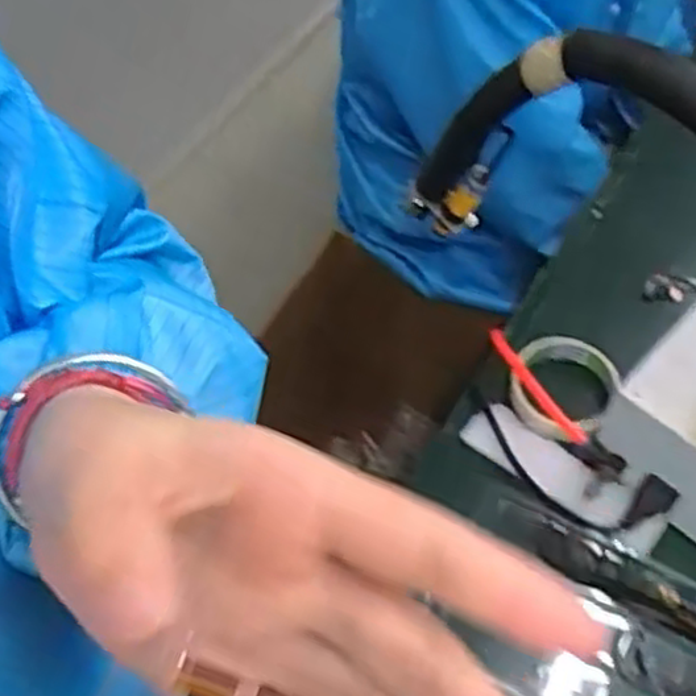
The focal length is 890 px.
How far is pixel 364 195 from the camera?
1013 mm

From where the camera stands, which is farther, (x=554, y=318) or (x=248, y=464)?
(x=554, y=318)

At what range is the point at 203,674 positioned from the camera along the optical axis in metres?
0.173

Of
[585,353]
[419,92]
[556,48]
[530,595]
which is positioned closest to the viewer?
[530,595]

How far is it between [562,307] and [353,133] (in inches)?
12.88

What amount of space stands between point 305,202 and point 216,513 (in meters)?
1.405

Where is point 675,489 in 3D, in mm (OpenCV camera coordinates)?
(241, 104, 650)

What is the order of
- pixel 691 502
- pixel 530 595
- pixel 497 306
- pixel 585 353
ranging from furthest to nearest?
pixel 497 306 > pixel 585 353 > pixel 691 502 > pixel 530 595

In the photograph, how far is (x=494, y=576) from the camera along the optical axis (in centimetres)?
18.0

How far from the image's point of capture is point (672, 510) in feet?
2.176

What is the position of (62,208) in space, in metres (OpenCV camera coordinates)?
(-0.094, -0.046, 0.295)

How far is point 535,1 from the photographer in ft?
2.473

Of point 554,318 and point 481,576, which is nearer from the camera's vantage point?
point 481,576

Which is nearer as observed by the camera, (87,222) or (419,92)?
(87,222)

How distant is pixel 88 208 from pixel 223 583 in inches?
6.08

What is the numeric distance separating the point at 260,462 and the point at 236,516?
0.012 meters

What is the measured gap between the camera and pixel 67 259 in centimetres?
29.4

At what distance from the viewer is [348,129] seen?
0.980 meters

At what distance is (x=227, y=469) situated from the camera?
0.619ft

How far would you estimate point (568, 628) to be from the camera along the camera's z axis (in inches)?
6.91

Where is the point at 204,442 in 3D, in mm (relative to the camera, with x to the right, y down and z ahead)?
(-31, 20, 193)

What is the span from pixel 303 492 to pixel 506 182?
720mm

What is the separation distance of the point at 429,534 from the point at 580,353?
0.596 metres
